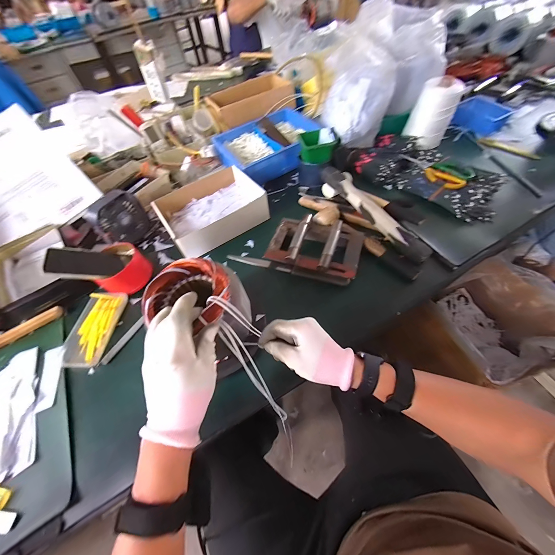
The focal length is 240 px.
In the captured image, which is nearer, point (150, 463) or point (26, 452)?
point (150, 463)

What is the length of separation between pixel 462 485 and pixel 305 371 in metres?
0.36

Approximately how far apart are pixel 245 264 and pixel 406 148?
60.9cm

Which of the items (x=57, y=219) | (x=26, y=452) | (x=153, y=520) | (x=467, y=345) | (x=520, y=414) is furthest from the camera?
(x=467, y=345)

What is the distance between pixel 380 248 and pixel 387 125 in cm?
53.8

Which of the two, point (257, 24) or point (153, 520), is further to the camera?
point (257, 24)

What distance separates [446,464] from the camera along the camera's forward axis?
41.7 cm

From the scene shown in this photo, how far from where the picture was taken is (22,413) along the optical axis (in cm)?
41.0

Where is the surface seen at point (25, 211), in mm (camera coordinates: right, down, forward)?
(-624, -164, 603)

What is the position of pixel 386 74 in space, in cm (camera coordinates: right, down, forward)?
(28.8, -53.6, 64.2)

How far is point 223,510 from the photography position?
0.45 meters

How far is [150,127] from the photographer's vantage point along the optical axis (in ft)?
2.51

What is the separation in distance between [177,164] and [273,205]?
392 millimetres

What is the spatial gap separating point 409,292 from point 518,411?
0.26 meters

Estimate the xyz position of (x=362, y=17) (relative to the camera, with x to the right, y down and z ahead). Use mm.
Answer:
(309, -950, 891)

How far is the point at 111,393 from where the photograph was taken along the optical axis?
441 mm

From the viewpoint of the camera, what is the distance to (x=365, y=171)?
702 mm

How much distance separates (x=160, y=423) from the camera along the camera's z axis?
10.34 inches

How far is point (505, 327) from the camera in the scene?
929mm

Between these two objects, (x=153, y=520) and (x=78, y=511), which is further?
(x=78, y=511)

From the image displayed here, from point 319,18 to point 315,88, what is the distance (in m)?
1.25

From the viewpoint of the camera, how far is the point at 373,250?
53.1 cm

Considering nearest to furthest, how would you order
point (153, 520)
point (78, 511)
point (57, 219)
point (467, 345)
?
point (153, 520) < point (78, 511) < point (57, 219) < point (467, 345)
